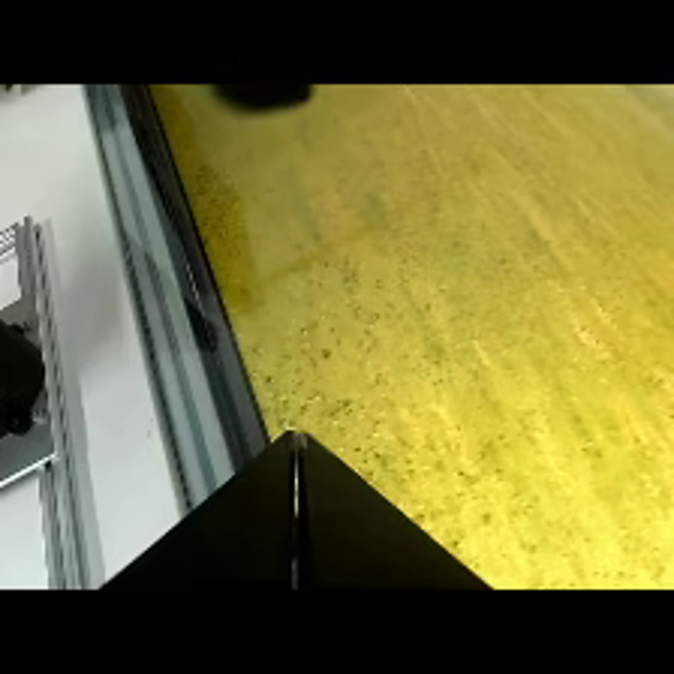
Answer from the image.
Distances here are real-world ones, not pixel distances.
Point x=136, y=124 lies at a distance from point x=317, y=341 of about 43.2 centimeters.
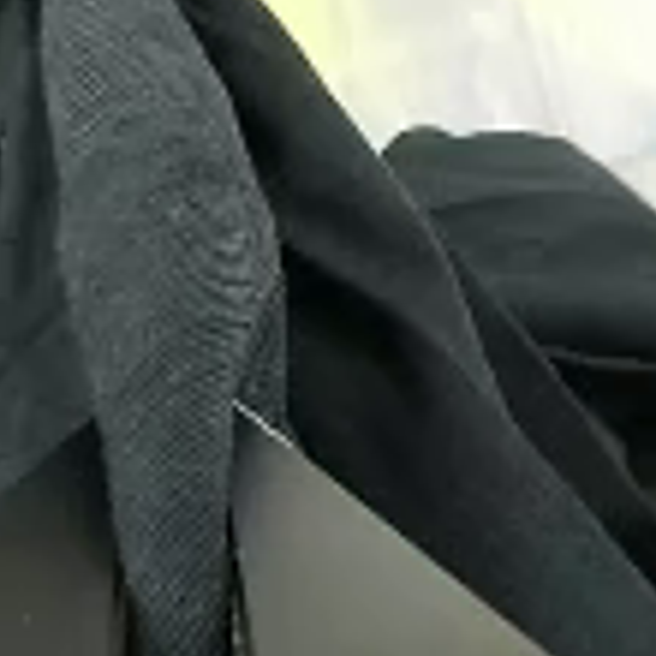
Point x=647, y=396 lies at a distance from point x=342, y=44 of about 29.0 centimeters.
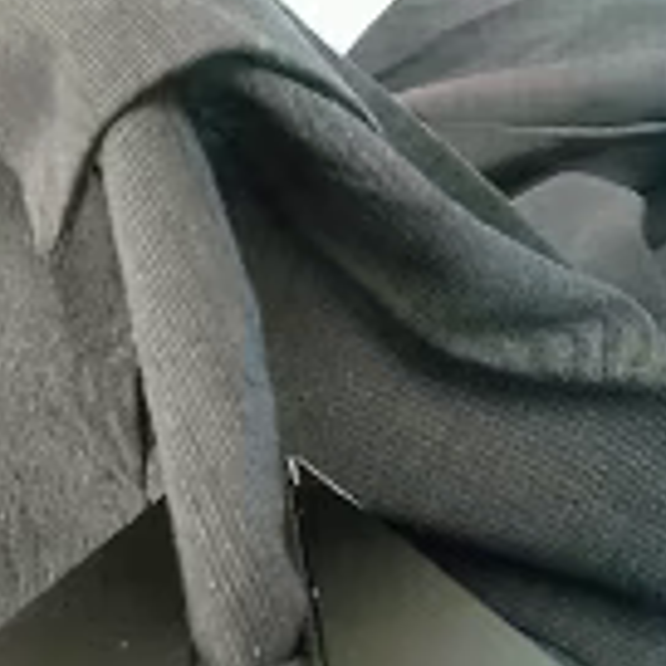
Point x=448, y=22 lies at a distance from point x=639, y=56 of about 9.4 centimeters.
